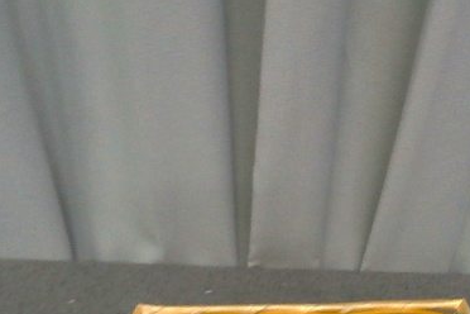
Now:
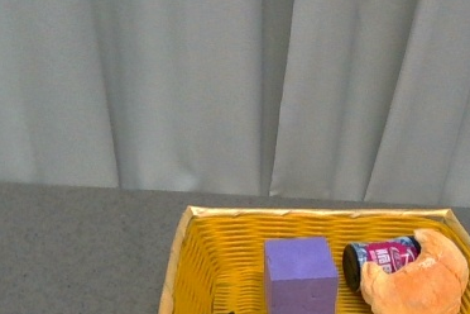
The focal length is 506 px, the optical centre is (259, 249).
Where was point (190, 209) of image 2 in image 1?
[139, 309]
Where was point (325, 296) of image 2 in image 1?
out of view
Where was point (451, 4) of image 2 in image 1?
[461, 46]
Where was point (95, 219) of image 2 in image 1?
[37, 306]
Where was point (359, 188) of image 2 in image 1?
[354, 256]
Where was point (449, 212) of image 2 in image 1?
[462, 303]
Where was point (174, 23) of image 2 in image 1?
[121, 74]
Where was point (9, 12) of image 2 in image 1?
out of view
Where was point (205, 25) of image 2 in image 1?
[156, 78]
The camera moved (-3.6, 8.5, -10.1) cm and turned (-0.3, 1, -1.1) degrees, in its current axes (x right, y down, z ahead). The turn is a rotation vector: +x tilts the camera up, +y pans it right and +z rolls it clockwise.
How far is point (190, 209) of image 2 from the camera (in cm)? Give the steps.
Match in image 1: (139, 309)
Lens distortion: small
Corrected for the turn = (139, 309) rotated by (0.3, -1, 1.1) degrees = (129, 304)
Shift in y = 304 - 209 = 95 px
Pixels from centre = 304 - 249 = 55 px
Depth = (focal length * move down - pixels from centre * move ahead) / shift = (506 * 8.5 - 55 * (-10.1)) / 95 = (4301 - (-555.5)) / 95 = 4856.5 / 95 = 51.1 cm
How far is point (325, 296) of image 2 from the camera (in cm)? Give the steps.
Match in image 1: out of view, so can't triangulate
Estimated depth ~ 43.2 cm
